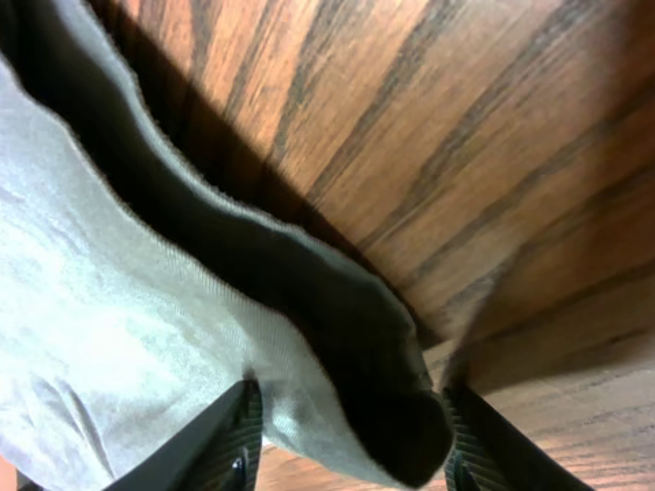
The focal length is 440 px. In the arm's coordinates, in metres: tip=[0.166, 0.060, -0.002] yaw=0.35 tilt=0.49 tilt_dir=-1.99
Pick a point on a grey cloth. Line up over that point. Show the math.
Grey cloth: pixel (103, 308)
Going straight down, the gripper lands at: (348, 405)
Error right in the picture ≈ -0.073 m
Error up in the picture ≈ -0.005 m (as if seen from straight overhead; perspective puts the point's pixel above the landing spot)
Picture right, in the arm's axes = (cos(yaw), sin(yaw)) = (cos(0.35), sin(0.35)) = (0.939, 0.343)
Picture up, in the arm's axes = (-sin(yaw), cos(yaw)) = (-0.343, 0.939)
Move = error right × picture right + error up × picture up = -0.073 × (0.939, 0.343) + (-0.005) × (-0.343, 0.939) = (-0.067, -0.030) m
Goal = tip + move = (0.166, 0.060) + (-0.067, -0.030) = (0.099, 0.030) m
Distance to move = √((-0.067)² + (-0.030)²) = 0.073 m
Lined up to begin with (within 0.02 m)? 0.073 ≥ 0.02, so no
